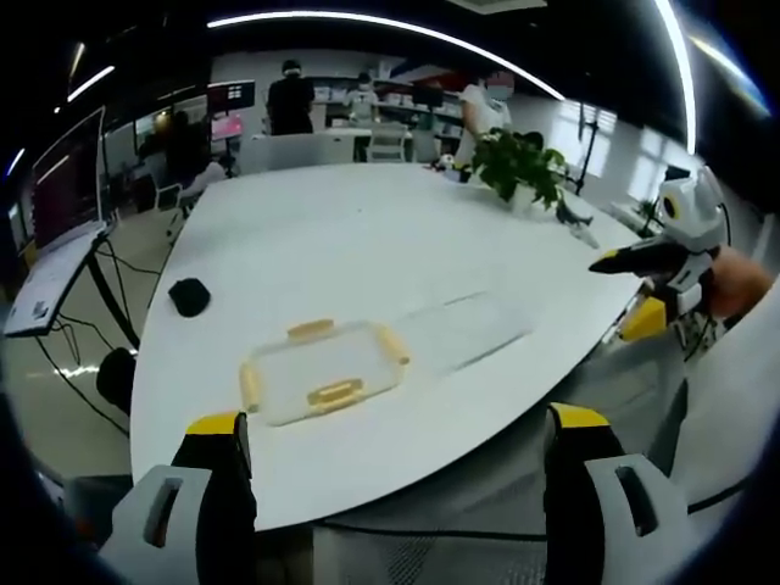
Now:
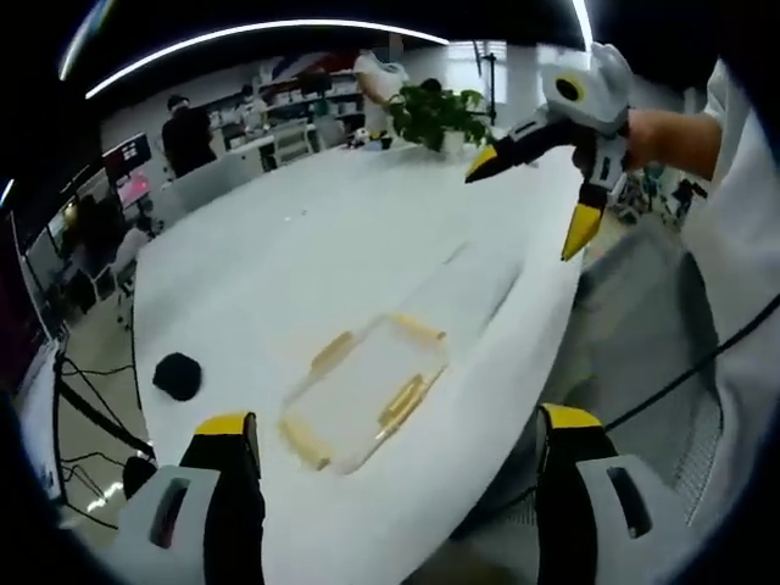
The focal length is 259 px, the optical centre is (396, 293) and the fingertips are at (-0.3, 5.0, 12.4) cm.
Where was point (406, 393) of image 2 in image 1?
[341, 388]
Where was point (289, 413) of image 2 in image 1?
[254, 361]
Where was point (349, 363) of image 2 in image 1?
[319, 347]
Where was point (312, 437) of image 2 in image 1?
[257, 385]
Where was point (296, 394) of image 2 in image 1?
[268, 350]
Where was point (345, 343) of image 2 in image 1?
[323, 329]
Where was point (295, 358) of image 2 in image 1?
[284, 321]
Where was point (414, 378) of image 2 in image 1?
[354, 380]
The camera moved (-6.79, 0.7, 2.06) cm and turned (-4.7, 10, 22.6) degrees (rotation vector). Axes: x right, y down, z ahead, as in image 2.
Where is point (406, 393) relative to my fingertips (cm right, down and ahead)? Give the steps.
Same point in image 1: (341, 388)
Lens distortion: small
Corrected for the turn = (341, 388) rotated by (4.7, -10, -22.6) degrees = (333, 391)
Shift in x = 333 - 406 = -73 px
Pixels from centre = 333 - 396 = -63 px
Depth = (focal length * move right - pixels from centre * move ahead) / shift = (259 * (-6.79) - (-63) * 2.06) / (-73) = (-1758.61 - (-129.78)) / (-73) = -1628.83 / (-73) = 22.3 cm
Right of the camera: about 0.9 cm
Down from the camera: about 9.0 cm
Offset = (right, down, depth) - fingertips = (0.9, 9.0, 22.3) - (-0.3, 5.0, 12.4) = (1.2, 4.0, 9.9) cm
Would the fingertips close on that exact spot? no
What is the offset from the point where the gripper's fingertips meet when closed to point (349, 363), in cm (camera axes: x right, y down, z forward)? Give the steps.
Same point in image 1: (319, 347)
Lens distortion: small
Corrected for the turn = (319, 347) rotated by (4.7, -10, -22.6) degrees = (294, 364)
Shift in x = 294 - 349 = -55 px
Pixels from centre = 294 - 396 = -102 px
Depth = (focal length * move right - pixels from centre * move ahead) / shift = (259 * (-6.79) - (-102) * 2.06) / (-55) = (-1758.61 - (-210.12)) / (-55) = -1548.49 / (-55) = 28.2 cm
Right of the camera: about -5.3 cm
Down from the camera: about 7.9 cm
Offset = (right, down, depth) - fingertips = (-5.3, 7.9, 28.2) - (-0.3, 5.0, 12.4) = (-5.0, 2.9, 15.8) cm
Would the fingertips close on that exact spot? no
